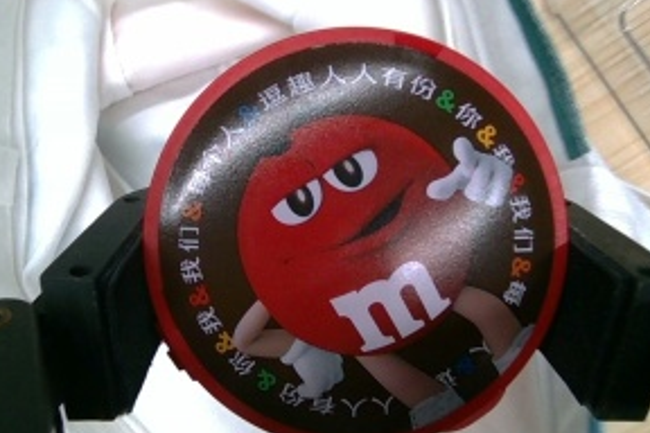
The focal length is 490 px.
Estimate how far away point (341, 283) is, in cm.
7.5
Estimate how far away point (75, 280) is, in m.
0.067
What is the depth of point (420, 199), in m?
0.074
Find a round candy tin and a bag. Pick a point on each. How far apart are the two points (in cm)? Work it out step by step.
Round candy tin: pixel (357, 226), depth ≈ 7.4 cm
Bag: pixel (111, 28), depth ≈ 23.9 cm
Difference in the image plane ≈ 14.1 cm
Depth difference = 23.9 − 7.4 = 16.5 cm
Straight-line distance = √(difference in the image plane² + depth difference²) = √(14.1² + 16.5²) = 21.7 cm
